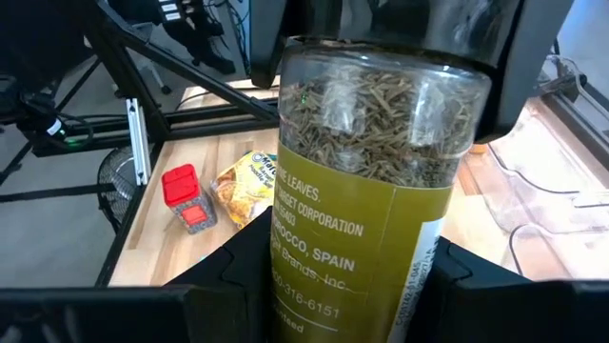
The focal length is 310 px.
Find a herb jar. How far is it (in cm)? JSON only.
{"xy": [366, 191], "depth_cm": 5.8}
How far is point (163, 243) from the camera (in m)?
0.459
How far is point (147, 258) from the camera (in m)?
0.445
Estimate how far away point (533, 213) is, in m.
0.413
